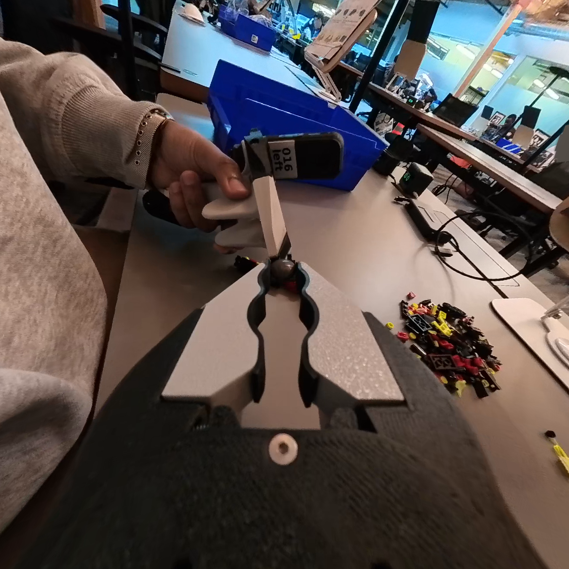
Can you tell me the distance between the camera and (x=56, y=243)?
0.507 ft

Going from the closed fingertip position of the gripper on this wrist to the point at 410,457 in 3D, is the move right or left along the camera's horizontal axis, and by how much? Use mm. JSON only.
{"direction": "right", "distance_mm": 26}

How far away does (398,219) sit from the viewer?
509 mm

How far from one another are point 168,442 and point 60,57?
333 mm

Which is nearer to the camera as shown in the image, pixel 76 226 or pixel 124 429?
pixel 124 429

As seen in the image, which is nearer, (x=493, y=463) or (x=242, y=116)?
(x=493, y=463)

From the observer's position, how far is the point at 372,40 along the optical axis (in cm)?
481.1

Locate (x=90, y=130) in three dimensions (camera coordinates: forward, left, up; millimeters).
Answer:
(216, 176, 139)

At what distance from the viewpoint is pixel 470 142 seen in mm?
3810

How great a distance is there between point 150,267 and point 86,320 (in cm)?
7.2

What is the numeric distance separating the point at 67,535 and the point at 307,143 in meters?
0.28

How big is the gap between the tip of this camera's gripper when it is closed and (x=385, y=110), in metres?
2.91

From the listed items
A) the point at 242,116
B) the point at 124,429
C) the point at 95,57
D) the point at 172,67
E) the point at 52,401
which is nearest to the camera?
the point at 124,429

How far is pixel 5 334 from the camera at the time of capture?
0.12m

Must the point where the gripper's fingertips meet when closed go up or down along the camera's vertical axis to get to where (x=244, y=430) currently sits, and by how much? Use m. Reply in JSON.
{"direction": "down", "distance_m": 0.047}

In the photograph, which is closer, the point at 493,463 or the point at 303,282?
the point at 303,282

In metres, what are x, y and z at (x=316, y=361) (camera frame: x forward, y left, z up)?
(0.074, -0.010, -0.024)

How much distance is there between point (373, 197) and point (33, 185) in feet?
1.79

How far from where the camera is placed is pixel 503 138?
3517mm

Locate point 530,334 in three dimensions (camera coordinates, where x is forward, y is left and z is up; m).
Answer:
(0.370, -0.382, -0.078)

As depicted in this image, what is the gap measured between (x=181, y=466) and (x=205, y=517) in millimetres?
10

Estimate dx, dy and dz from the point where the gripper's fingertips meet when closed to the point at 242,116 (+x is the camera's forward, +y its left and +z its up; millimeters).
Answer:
(184, 59, 223)

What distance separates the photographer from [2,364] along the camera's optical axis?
109 mm

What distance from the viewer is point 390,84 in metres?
2.28

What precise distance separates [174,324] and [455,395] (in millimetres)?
284

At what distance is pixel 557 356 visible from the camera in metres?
0.36

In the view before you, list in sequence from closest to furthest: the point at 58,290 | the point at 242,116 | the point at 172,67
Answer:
the point at 58,290 → the point at 242,116 → the point at 172,67
